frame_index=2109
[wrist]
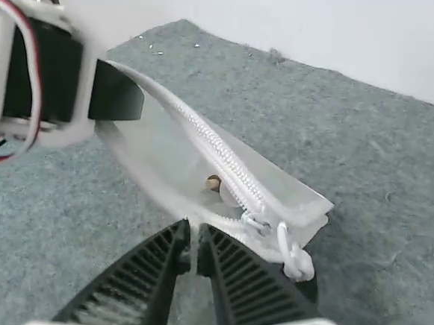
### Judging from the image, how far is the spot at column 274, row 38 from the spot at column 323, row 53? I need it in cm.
Approx. 8.9 cm.

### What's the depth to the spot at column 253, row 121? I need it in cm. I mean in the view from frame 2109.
Approx. 39.3 cm.

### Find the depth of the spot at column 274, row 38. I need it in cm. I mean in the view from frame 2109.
Approx. 52.5 cm.

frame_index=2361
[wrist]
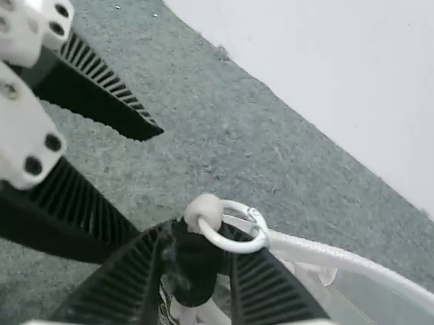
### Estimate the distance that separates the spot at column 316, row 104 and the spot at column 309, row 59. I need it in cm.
Approx. 6.6 cm.

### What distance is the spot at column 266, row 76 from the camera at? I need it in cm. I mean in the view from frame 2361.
Approx. 54.4 cm.

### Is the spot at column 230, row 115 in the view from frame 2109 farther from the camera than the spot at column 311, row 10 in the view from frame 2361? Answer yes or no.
No.

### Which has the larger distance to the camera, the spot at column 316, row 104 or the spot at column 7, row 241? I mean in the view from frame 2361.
The spot at column 316, row 104.

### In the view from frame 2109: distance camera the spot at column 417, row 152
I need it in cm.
Approx. 33.6 cm.

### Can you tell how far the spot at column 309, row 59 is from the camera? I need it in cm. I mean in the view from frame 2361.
Approx. 48.9 cm.

